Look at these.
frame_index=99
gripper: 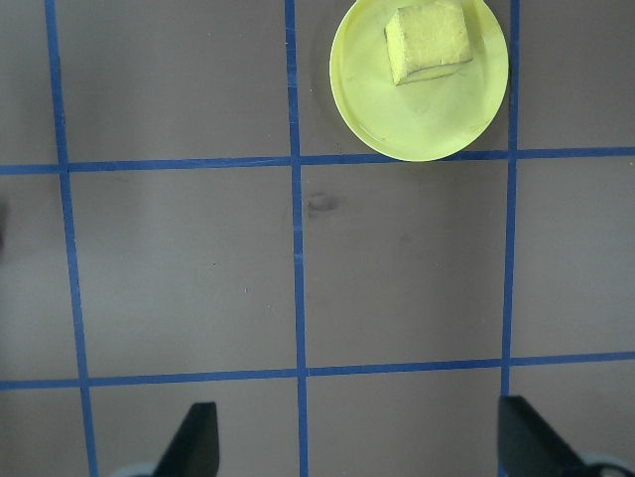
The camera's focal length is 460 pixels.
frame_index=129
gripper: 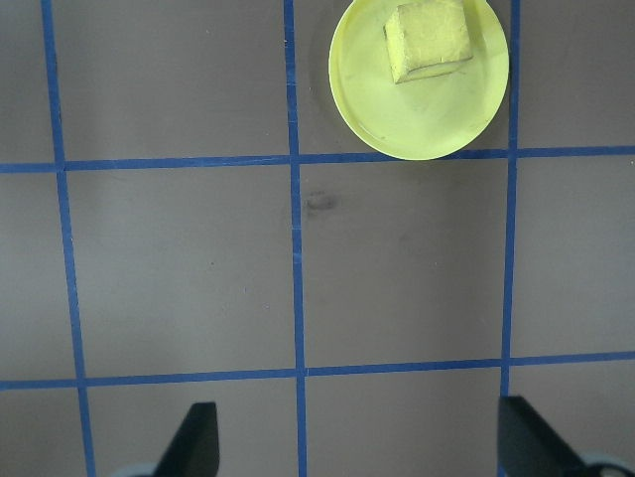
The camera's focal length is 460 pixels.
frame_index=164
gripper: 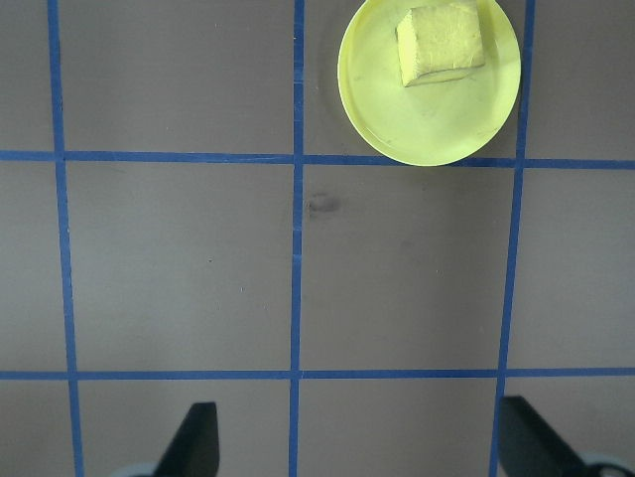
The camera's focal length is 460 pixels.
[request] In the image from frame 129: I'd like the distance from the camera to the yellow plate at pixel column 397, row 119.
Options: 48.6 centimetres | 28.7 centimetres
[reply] 48.6 centimetres
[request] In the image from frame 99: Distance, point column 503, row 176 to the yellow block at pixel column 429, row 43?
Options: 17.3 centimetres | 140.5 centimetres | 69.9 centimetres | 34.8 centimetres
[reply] 17.3 centimetres
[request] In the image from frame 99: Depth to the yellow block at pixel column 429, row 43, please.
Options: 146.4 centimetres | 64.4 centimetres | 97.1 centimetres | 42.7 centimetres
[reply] 42.7 centimetres
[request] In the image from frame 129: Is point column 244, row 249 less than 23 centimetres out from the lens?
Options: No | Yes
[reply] No
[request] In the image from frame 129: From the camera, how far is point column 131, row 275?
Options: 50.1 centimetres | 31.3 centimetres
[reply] 50.1 centimetres
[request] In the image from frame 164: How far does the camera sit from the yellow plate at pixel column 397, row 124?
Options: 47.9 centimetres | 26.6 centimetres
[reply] 47.9 centimetres
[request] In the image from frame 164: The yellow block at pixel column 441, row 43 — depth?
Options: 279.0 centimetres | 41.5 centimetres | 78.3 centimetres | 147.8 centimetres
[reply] 41.5 centimetres
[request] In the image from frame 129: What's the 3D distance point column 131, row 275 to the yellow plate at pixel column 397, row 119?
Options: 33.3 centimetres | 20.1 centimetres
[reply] 33.3 centimetres
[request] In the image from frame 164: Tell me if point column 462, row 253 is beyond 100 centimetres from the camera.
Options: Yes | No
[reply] No
